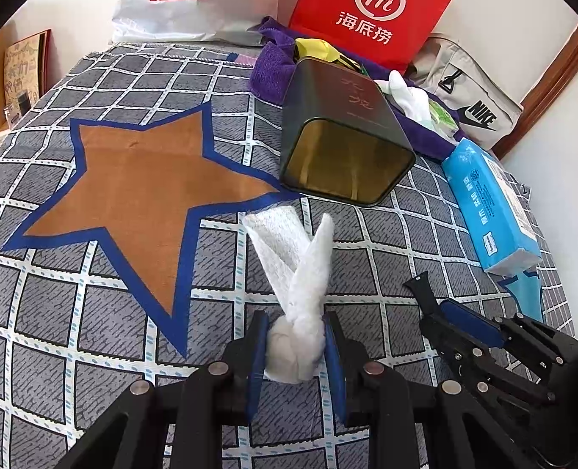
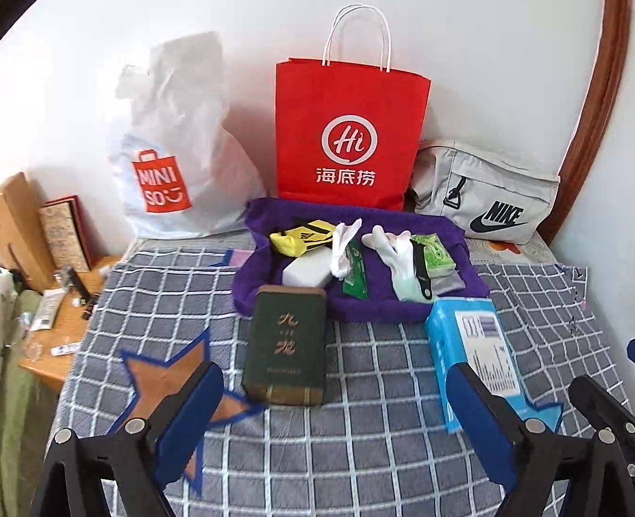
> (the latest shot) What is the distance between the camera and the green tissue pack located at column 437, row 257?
The depth is 16.0 in.
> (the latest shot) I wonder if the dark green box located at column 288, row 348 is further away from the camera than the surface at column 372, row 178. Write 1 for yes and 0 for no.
0
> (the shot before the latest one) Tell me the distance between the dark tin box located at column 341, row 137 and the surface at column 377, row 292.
Approximately 3.8 in.
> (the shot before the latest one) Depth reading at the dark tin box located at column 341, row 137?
The dark tin box located at column 341, row 137 sits about 5.5 in away.
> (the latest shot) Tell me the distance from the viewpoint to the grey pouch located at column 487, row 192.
About 18.0 in.
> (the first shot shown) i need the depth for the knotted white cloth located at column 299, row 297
Roughly 4.5 in.
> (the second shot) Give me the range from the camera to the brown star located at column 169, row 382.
Estimated at 11.1 in.
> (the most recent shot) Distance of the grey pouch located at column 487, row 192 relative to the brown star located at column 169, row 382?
I'd say 22.5 in.
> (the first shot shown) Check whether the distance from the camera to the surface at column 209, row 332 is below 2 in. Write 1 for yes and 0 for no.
0
